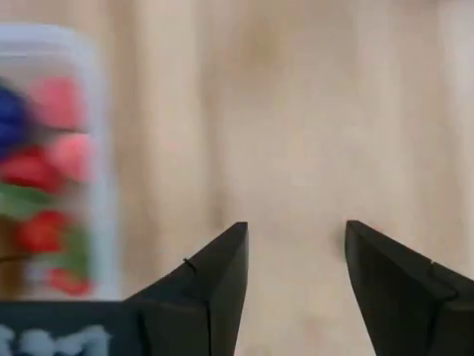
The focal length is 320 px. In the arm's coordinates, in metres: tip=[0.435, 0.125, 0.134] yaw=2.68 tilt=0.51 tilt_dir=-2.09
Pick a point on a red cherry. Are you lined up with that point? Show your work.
Red cherry: pixel (40, 231)
Going straight down, the gripper lands at: (275, 233)
Offset right in the picture ≈ -0.143 m
Offset up in the picture ≈ 0.000 m
Picture right, in the arm's axes = (cos(yaw), sin(yaw)) = (cos(2.68), sin(2.68)) = (-0.895, 0.445)
Picture up, in the arm's axes = (-sin(yaw), cos(yaw)) = (-0.445, -0.895)
Move = offset right × picture right + offset up × picture up = -0.143 × (-0.895, 0.445) + 0.000 × (-0.445, -0.895) = (0.128, -0.064) m
New position = tip + move = (0.435, 0.125) + (0.128, -0.064) = (0.563, 0.061) m
Distance to move = √(0.128² + (-0.064)²) = 0.143 m
Lined up (within 0.02 m)? 0.143 ≥ 0.02, so no
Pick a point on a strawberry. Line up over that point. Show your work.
Strawberry: pixel (25, 169)
Going straight down, the gripper lands at: (275, 233)
Offset right in the picture ≈ -0.150 m
Offset up in the picture ≈ 0.036 m
Picture right, in the arm's axes = (cos(yaw), sin(yaw)) = (cos(2.68), sin(2.68)) = (-0.895, 0.445)
Picture up, in the arm's axes = (-sin(yaw), cos(yaw)) = (-0.445, -0.895)
Move = offset right × picture right + offset up × picture up = -0.150 × (-0.895, 0.445) + 0.036 × (-0.445, -0.895) = (0.118, -0.099) m
New position = tip + move = (0.435, 0.125) + (0.118, -0.099) = (0.553, 0.026) m
Distance to move = √(0.118² + (-0.099)²) = 0.154 m
Lined up before the move (within 0.02 m)? 0.154 ≥ 0.02, so no
